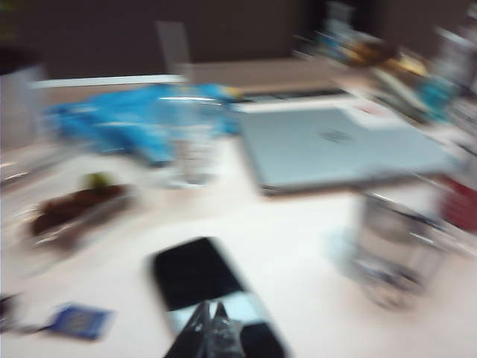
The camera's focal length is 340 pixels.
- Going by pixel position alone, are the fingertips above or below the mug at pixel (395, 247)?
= below
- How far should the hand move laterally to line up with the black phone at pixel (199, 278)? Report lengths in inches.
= left: 1.6
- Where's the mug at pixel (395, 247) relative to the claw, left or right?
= right
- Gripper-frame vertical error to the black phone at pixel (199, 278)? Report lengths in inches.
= down: 7.0
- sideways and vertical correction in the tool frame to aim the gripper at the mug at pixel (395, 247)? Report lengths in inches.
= right: 6.0, down: 5.3
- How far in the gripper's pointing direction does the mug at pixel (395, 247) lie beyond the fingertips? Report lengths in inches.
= 7.5
